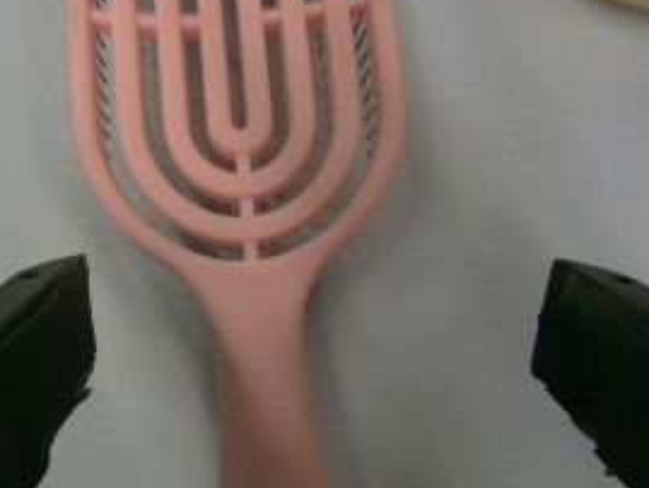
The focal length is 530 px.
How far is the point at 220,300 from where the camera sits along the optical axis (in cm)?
11.5

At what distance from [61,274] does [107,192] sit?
0.032 m

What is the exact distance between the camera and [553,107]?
0.532 feet

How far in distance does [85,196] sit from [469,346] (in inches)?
4.43

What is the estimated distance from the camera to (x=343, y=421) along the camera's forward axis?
0.458ft

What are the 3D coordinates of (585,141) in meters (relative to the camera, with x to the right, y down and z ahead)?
(0.074, -0.030, 0.162)

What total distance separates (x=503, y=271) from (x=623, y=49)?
7.8 cm

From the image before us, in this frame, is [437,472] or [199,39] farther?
[437,472]

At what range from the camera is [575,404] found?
8.6cm

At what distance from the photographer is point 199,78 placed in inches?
4.59

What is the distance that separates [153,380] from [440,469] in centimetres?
7.9

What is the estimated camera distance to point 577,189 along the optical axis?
0.523 ft

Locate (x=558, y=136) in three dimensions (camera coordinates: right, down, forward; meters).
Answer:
(0.067, -0.031, 0.161)

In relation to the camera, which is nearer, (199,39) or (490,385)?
(199,39)

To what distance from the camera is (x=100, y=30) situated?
0.110m

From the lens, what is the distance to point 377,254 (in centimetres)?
14.8

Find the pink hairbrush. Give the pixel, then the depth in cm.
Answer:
(242,170), 11.5 cm

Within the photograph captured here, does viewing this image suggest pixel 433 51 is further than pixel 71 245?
Yes
